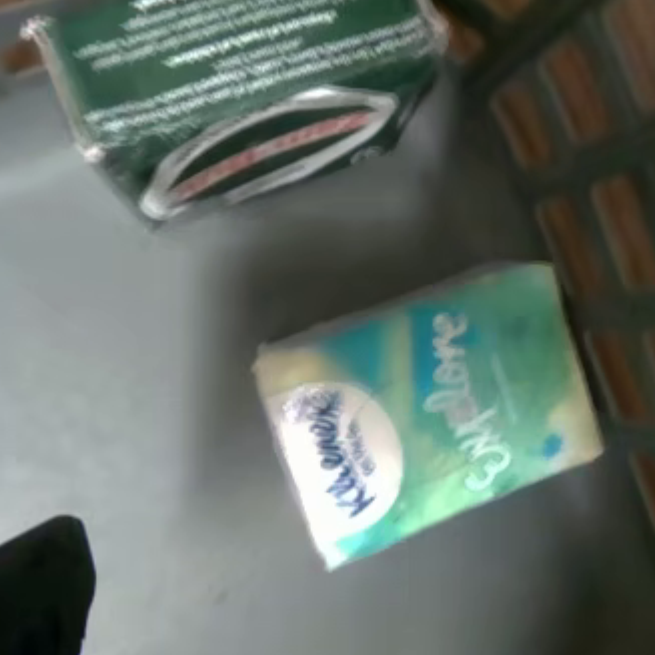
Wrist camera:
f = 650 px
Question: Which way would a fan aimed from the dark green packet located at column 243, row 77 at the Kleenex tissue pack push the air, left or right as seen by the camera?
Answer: Right.

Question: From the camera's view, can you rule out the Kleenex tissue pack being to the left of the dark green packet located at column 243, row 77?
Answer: Yes.

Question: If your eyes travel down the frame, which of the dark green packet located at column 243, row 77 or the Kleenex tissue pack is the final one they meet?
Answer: The Kleenex tissue pack.

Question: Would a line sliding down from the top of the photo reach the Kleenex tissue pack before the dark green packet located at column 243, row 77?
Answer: No.

